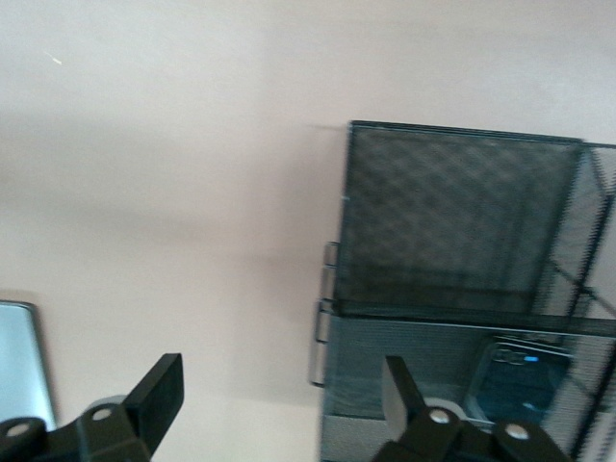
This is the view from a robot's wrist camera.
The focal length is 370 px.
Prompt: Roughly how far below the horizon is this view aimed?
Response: 71°.

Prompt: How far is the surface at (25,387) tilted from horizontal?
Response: 1°.

